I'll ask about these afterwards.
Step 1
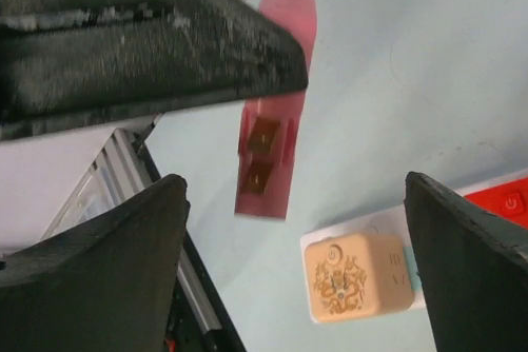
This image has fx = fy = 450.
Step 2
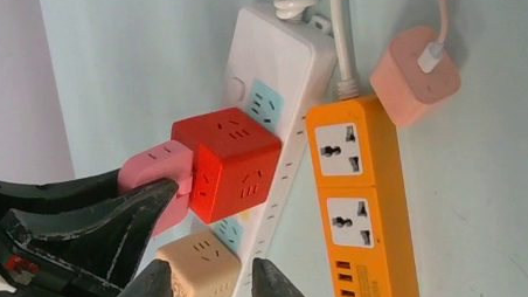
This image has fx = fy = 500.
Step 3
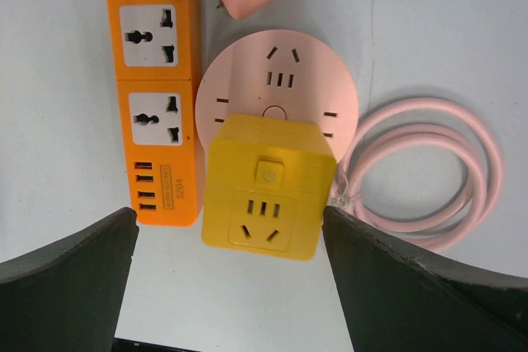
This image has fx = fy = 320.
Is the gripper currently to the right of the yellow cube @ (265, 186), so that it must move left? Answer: No.
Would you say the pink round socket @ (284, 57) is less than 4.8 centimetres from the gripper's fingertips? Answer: No.
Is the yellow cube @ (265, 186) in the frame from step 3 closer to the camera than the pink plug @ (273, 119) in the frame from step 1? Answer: No.
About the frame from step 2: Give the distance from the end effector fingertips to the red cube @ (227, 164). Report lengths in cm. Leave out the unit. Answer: 19.6
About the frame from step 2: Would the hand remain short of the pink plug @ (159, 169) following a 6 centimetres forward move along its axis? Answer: Yes.
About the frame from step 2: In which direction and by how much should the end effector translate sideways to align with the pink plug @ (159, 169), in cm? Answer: 3.5 to the left
